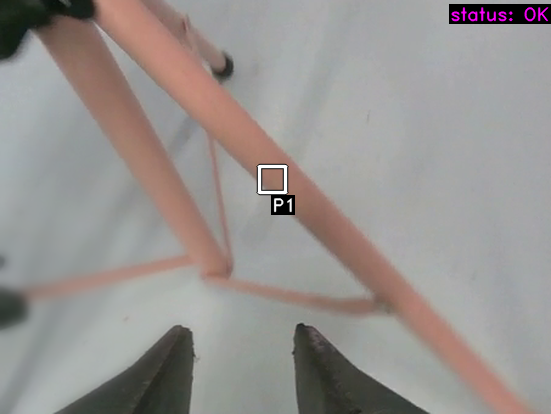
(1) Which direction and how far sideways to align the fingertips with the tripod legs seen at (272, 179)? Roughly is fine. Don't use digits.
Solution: Right one centimetre
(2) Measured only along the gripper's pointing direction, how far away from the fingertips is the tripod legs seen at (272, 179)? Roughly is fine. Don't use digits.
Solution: Five centimetres
